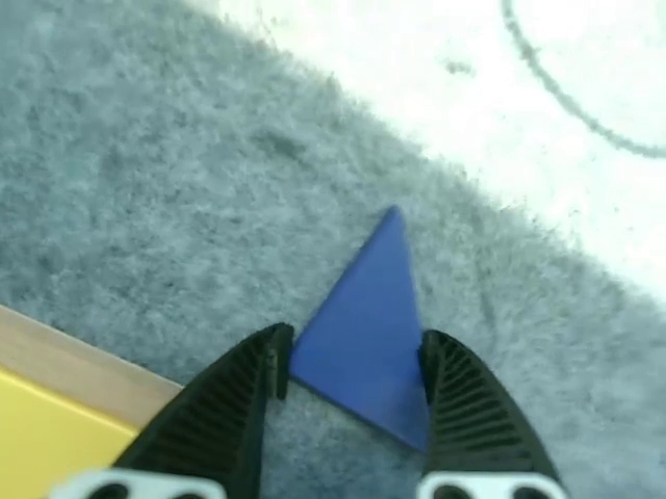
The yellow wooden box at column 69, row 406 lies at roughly 10.7 cm from the camera.
